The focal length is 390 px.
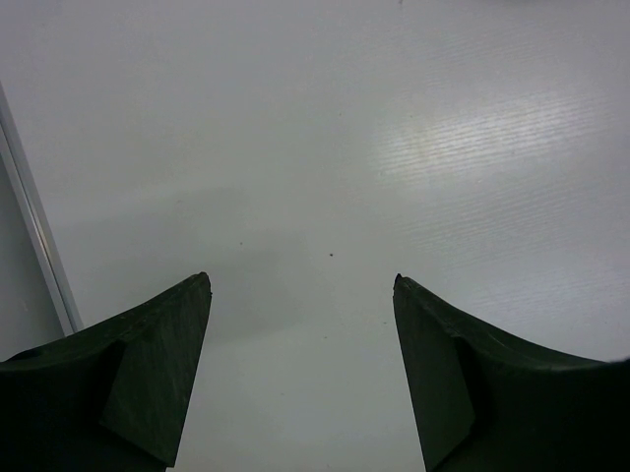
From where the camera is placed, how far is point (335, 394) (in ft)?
1.212

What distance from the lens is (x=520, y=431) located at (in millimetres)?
61

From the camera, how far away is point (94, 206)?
0.350 m

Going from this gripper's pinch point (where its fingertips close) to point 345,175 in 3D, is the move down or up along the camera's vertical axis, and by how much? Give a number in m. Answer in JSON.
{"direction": "up", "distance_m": 0.072}

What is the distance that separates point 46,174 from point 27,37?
0.117 meters

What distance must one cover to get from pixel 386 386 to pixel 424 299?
281 mm

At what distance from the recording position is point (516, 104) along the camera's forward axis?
32.5 cm

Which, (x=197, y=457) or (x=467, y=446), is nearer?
(x=467, y=446)

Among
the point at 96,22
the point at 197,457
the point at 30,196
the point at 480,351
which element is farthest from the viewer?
the point at 197,457

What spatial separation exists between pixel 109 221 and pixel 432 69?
31.6 centimetres

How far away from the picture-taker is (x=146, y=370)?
9.3cm

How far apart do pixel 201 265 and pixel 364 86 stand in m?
0.215

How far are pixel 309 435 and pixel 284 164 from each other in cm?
26.2

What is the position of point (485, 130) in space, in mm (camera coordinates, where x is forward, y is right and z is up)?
(328, 143, 91)

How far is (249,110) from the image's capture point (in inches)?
13.12

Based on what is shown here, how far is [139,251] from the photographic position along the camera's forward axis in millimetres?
355

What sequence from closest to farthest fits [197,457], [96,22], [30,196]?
[96,22]
[30,196]
[197,457]

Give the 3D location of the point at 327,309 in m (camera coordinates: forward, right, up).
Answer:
(0.357, 0.008, -0.067)

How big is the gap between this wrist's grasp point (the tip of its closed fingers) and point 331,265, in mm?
202

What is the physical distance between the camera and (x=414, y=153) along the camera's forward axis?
0.334 metres

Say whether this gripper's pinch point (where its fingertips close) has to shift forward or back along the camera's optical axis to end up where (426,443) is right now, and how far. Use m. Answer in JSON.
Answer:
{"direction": "back", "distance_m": 0.040}

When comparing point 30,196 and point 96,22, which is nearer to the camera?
point 96,22

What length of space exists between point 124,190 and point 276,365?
0.703 ft

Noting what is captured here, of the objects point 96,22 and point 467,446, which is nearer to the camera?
point 467,446

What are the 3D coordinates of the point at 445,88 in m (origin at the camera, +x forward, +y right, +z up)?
(0.325, 0.107, 0.125)

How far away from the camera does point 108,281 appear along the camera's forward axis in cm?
36.1

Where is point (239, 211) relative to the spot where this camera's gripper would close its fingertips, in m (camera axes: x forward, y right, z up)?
(0.197, -0.064, 0.041)
